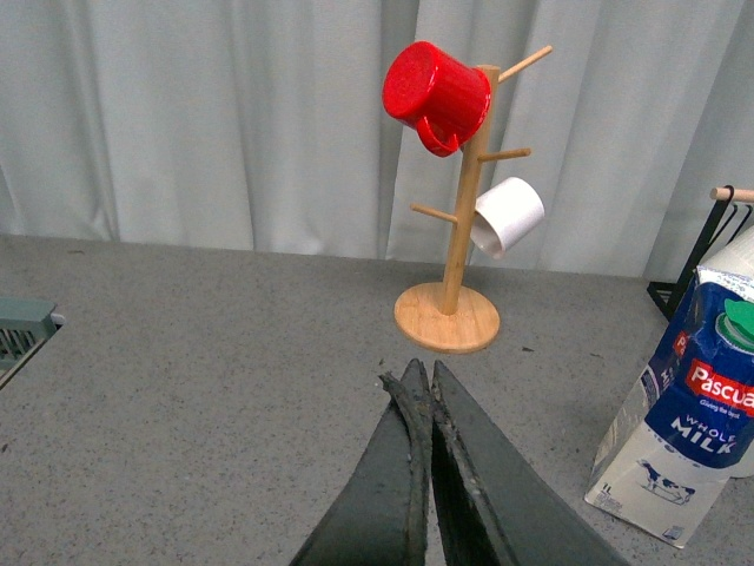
Question: If someone slid the white cup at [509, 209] over to the red mug, would it travel up or down in the frame?
Answer: up

Question: to bring the wooden mug tree to the red mug, closer to camera or farther from camera?
Answer: closer

Question: Based on the image, is the white cup more than 14cm across? Return a boolean.
Answer: false

Question: Is the width of the red mug greater than 4.9cm? Return a boolean.
Answer: true

Question: Which side of the image should the white cup move toward to become horizontally centred?
Answer: left

Question: Looking at the frame, which way is the wooden mug tree from the white cup, up or down?
Answer: down

